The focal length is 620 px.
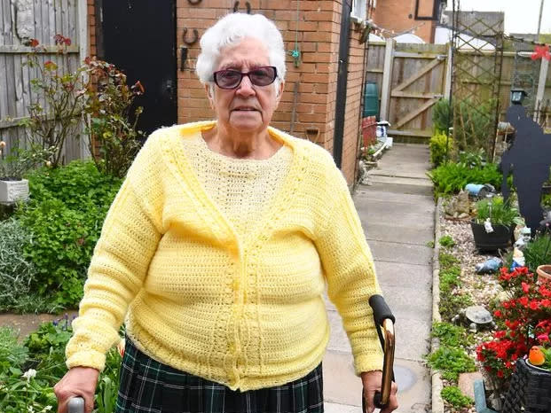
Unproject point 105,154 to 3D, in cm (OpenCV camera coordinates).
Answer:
(-148, -45, 534)

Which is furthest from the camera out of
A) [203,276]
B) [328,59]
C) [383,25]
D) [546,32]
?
[546,32]

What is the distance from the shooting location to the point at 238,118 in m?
1.70

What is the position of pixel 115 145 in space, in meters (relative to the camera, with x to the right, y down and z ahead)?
(-1.35, -0.51, 5.19)

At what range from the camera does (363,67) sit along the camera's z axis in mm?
8964

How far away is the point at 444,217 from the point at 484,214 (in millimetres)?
1383

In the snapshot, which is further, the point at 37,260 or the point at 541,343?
the point at 37,260

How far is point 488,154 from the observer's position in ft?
31.4

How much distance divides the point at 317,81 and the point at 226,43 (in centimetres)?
422

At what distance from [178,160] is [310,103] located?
4.28m

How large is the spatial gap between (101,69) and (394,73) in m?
9.80

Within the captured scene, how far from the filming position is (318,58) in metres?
5.77

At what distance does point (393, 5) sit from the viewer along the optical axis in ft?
84.8

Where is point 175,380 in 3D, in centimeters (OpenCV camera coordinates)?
(-27, 48, 168)

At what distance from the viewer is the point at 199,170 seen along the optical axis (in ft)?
5.64

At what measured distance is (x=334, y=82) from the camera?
6252mm

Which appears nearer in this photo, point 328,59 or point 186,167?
point 186,167

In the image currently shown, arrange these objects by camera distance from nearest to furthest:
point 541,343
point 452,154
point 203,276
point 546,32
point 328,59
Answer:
1. point 203,276
2. point 541,343
3. point 328,59
4. point 452,154
5. point 546,32

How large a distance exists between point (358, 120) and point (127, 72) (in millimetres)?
3924

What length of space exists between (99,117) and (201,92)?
107cm

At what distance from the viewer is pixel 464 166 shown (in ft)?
29.4

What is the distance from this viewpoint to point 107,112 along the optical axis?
5.27m
